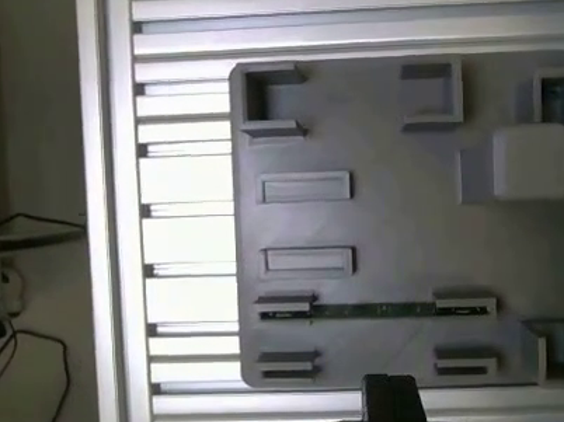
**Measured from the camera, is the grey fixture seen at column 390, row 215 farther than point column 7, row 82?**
no

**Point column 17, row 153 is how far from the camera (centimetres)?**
128.1 centimetres

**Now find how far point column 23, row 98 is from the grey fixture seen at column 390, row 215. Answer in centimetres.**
115.4 centimetres

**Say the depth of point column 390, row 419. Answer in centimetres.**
11.4 centimetres

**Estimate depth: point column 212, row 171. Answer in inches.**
14.5 inches

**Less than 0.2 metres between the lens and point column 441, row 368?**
no

